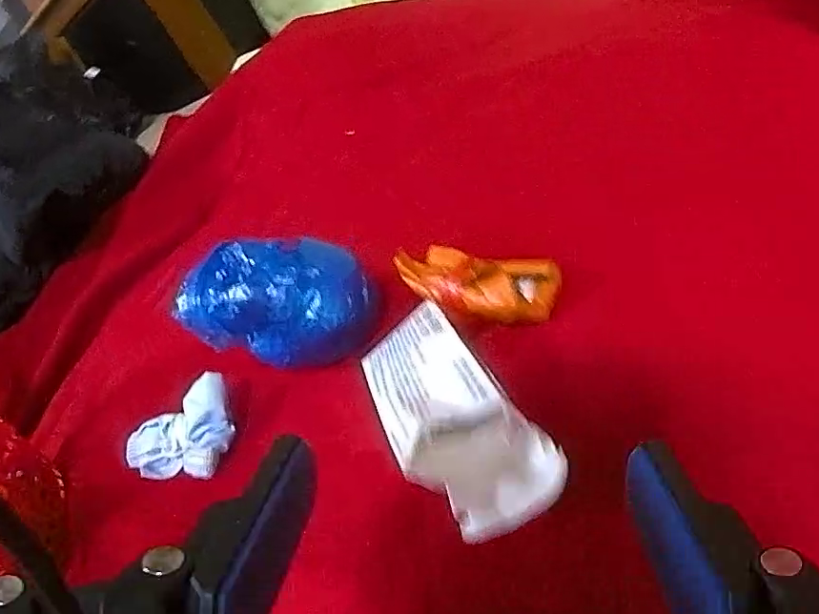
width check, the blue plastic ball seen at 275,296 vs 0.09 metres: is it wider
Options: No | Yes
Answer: No
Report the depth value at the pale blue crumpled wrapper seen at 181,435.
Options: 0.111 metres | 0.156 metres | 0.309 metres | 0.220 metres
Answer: 0.309 metres
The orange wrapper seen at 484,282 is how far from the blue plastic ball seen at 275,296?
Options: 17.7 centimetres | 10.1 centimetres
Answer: 10.1 centimetres
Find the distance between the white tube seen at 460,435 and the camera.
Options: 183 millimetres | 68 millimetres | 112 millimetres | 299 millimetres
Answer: 183 millimetres
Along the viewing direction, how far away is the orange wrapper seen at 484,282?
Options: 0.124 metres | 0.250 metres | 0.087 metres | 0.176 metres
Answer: 0.250 metres
